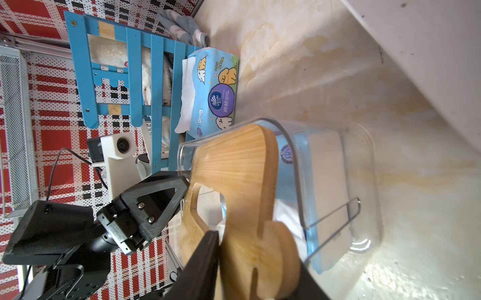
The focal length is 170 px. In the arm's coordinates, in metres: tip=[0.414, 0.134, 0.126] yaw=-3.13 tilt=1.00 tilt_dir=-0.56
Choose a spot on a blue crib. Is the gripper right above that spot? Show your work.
Blue crib: at (135, 78)
Where the gripper would land: (243, 243)
Offset right in the image ≈ -0.303 m
Offset up in the image ≈ 0.176 m
Image right, in the arm's axes = (cos(yaw), sin(yaw)) = (cos(-3.13), sin(-3.13)) = (-1.000, -0.012)
Image up, in the arm's axes = (-sin(yaw), cos(yaw)) = (0.012, -1.000)
Move = offset right · image right + offset up · image up = -0.303 · (-1.000, -0.012) + 0.176 · (0.012, -1.000) = (0.305, -0.172) m
Target = tip + move = (0.414, 0.134) + (0.305, -0.172) = (0.719, -0.038) m
Distance to move = √(0.305² + (-0.172)²) = 0.350 m
Lined up (within 0.02 m)? 0.350 ≥ 0.02, so no
